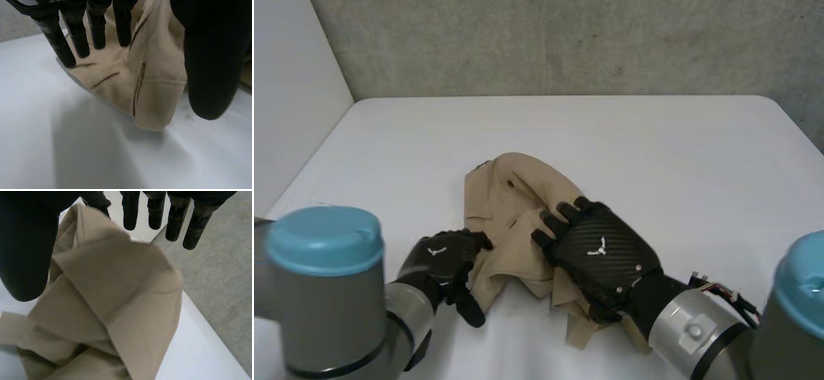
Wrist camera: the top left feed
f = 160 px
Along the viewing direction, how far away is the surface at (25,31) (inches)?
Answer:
24.3 inches
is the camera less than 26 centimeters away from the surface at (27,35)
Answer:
no
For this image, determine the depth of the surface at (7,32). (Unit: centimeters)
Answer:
59.6 centimeters
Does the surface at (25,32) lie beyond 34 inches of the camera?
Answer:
no
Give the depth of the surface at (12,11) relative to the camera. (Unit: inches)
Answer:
22.5 inches
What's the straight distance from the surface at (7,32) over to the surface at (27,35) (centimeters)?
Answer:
6.4 centimeters
